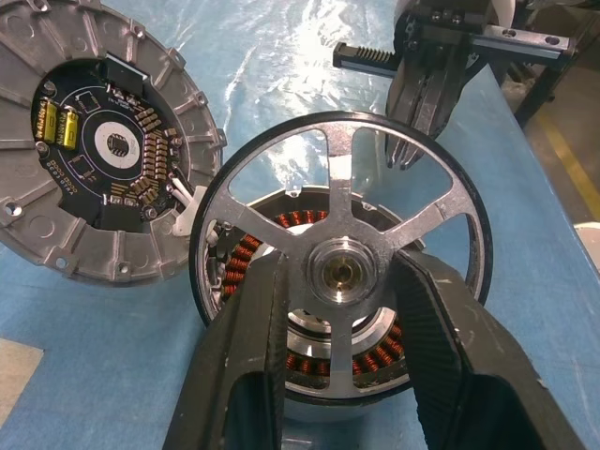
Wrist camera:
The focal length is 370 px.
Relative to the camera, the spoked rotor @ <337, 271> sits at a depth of 0.09 m.
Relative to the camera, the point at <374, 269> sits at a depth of 0.09 m.
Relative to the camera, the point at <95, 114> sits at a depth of 0.11 m.
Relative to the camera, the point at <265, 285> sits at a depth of 0.07 m.
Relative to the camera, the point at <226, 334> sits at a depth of 0.06 m.
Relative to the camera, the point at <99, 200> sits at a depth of 0.11 m.
